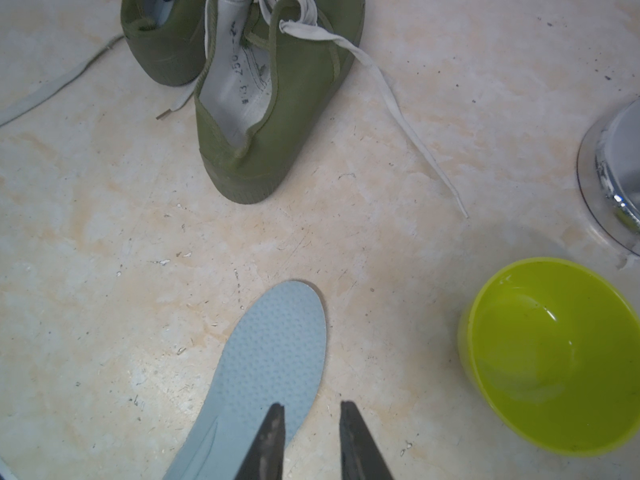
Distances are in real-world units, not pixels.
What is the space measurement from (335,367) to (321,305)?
4.8 centimetres

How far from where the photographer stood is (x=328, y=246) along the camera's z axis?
241 millimetres

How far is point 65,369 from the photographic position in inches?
8.56

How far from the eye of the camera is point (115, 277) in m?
0.237

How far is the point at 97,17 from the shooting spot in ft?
1.033

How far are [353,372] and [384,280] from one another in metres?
0.075

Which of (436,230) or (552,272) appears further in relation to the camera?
(436,230)

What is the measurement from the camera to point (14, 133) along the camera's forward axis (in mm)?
277

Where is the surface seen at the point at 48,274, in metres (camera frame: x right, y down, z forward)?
(-0.248, 0.029, 0.238)

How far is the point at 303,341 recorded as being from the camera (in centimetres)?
21.6

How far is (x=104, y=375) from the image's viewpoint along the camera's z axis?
21.6 cm

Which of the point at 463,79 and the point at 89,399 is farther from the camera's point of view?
the point at 463,79

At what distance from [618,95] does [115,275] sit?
503 mm

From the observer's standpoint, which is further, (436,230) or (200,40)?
(200,40)

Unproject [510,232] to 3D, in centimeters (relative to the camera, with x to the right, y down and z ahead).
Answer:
(16.8, -0.6, 24.2)

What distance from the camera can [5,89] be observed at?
11.45 inches

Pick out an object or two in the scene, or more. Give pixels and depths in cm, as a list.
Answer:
- olive shoe [265,137]: 21.2 cm
- lime bowl [558,365]: 20.4 cm
- grey-blue insole [272,353]: 21.5 cm
- table [59,249]: 24.4 cm

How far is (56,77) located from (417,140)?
38.9cm
